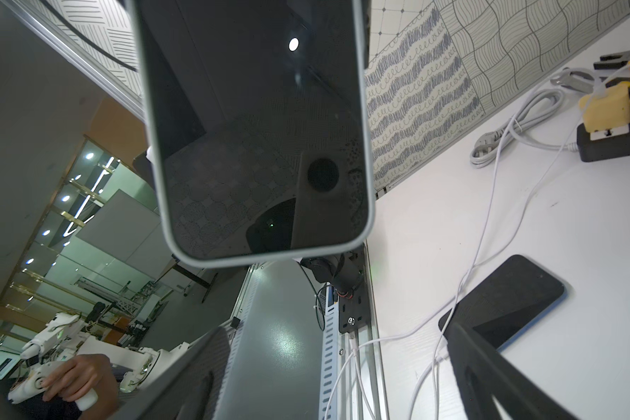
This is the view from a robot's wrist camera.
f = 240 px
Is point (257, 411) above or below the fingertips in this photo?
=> Below.
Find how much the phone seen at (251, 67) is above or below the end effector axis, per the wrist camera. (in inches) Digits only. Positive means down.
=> -3.5
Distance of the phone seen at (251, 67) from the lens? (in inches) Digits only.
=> 3.0
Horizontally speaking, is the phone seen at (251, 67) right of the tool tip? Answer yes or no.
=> No.
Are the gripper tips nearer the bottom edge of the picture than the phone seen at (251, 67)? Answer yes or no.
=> Yes.
